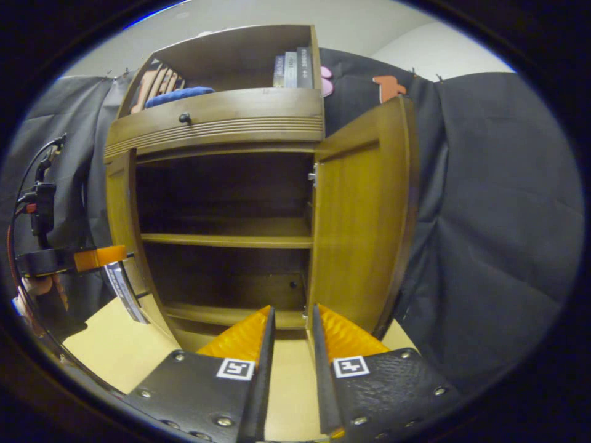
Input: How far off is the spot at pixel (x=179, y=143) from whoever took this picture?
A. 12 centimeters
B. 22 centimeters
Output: B
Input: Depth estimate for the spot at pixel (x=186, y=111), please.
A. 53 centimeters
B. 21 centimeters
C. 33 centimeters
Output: B
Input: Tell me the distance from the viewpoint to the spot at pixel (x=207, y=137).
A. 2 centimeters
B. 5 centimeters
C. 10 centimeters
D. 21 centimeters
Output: D
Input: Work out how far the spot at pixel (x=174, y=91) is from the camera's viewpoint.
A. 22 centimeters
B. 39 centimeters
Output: A
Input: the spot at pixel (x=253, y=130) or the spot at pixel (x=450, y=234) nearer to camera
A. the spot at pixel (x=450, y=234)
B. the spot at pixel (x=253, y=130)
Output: B
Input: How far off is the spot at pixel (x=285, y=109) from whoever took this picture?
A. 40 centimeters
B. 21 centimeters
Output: B
